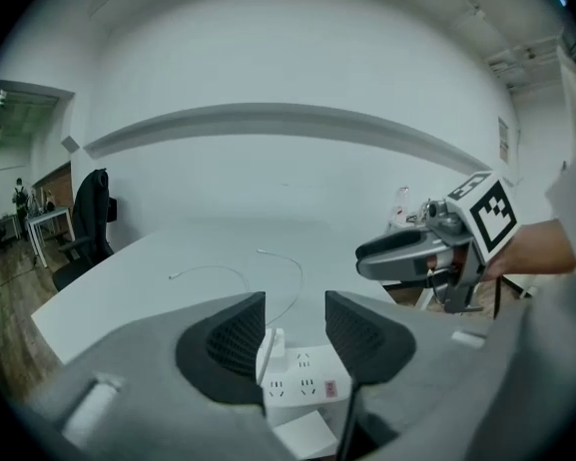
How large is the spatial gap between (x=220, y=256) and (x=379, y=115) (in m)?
1.167

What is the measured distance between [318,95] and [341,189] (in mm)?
636

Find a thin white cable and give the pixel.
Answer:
(299, 271)

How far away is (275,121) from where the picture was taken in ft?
2.857

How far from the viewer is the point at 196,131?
890mm

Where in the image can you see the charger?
[271, 353]

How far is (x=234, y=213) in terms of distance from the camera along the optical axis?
109.0 centimetres

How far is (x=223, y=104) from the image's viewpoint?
2.288 feet

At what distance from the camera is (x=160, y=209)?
1.087 meters

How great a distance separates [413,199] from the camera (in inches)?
40.04

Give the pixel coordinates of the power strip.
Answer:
(303,378)

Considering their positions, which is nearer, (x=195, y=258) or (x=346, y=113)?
(x=195, y=258)

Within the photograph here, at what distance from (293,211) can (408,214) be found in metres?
0.970

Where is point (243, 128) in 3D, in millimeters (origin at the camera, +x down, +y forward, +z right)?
(-699, 890, -318)

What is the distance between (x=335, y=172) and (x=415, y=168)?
28.18 inches

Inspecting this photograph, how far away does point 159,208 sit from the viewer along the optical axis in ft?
3.556

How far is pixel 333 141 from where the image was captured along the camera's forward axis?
0.906m

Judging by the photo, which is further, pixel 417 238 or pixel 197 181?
pixel 197 181

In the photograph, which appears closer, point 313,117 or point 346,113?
point 346,113

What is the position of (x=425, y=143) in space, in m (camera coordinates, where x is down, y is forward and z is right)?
(-0.723, 0.850, 1.145)
